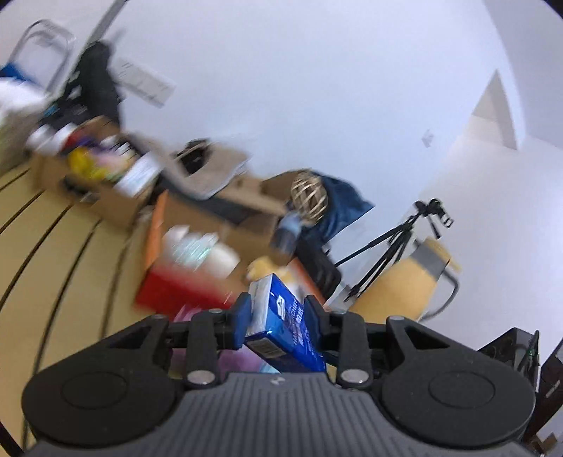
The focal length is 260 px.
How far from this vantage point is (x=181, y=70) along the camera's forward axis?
2.454 ft

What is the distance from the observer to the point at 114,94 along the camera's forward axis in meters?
0.561

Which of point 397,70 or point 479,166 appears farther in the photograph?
point 479,166

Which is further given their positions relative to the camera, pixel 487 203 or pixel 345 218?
pixel 487 203

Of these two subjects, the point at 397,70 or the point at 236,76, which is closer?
the point at 236,76

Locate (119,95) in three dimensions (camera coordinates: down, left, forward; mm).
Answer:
(-416, 472, 589)

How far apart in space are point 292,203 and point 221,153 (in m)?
0.379

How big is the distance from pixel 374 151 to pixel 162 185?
3.407 ft

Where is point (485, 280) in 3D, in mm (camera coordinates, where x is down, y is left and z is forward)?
(357, -1691, 1646)

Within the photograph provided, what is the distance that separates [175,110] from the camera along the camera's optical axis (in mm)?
818

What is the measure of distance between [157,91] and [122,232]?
662 millimetres

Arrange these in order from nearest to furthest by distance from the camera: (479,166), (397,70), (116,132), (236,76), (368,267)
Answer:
(116,132) → (236,76) → (397,70) → (368,267) → (479,166)

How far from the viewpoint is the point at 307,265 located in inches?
27.77

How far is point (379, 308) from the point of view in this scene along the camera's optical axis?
19.83 inches

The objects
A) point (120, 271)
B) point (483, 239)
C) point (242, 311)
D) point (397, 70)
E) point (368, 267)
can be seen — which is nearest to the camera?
point (242, 311)

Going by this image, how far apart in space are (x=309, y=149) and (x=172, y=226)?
0.771 meters

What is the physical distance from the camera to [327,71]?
36.02 inches

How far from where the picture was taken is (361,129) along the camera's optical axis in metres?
1.103

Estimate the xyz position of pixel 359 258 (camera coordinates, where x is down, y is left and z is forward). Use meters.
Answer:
(0.128, -0.457, 1.456)

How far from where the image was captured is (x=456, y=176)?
2.181m

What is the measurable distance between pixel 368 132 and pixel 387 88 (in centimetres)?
25.3

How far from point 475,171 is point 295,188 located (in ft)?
7.288

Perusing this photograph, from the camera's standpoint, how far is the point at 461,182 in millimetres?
2125
